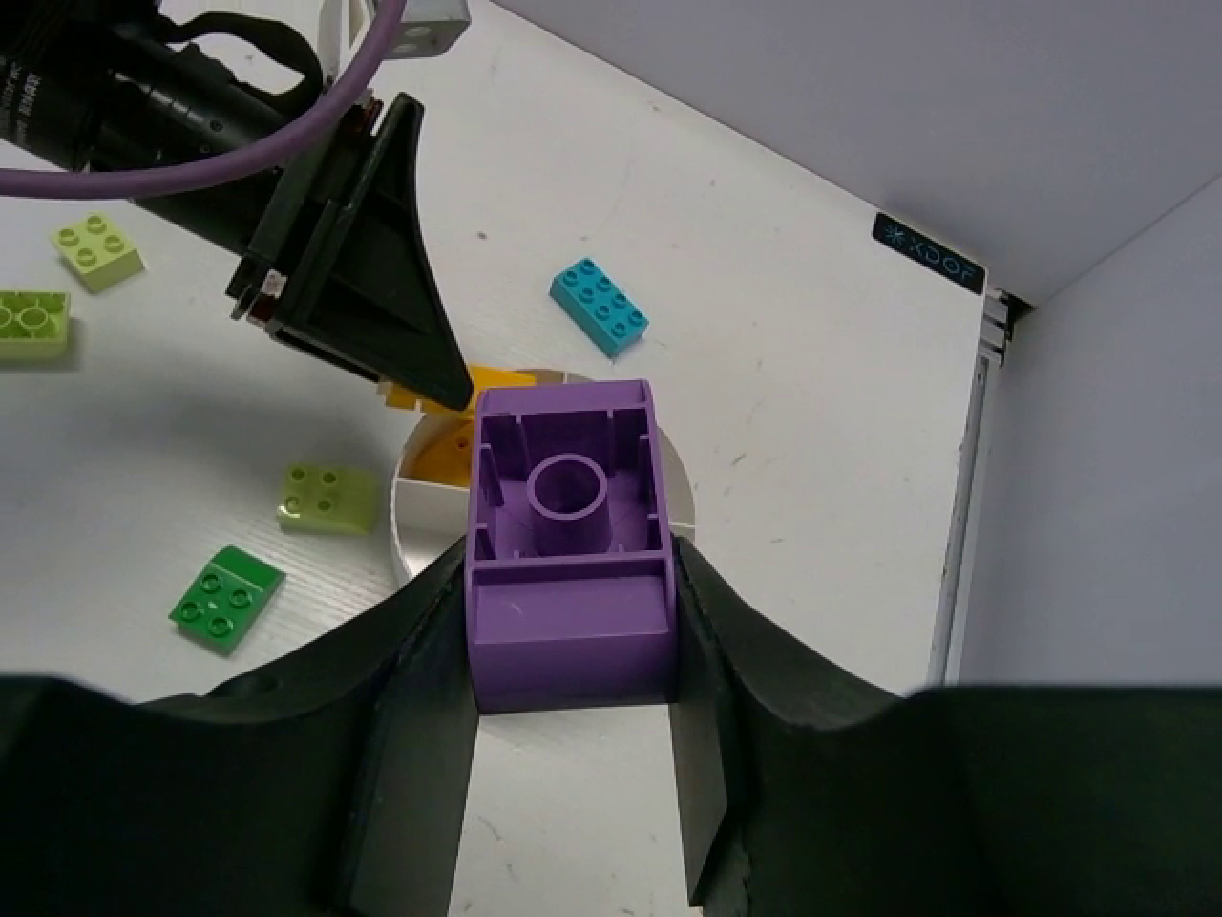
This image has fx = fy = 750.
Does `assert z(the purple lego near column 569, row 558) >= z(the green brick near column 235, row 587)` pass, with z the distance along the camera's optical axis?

no

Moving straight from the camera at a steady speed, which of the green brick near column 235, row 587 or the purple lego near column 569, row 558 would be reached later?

the green brick

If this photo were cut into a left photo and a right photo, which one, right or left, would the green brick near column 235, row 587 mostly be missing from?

right

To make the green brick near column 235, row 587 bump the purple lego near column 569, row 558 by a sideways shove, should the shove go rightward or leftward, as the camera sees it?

rightward

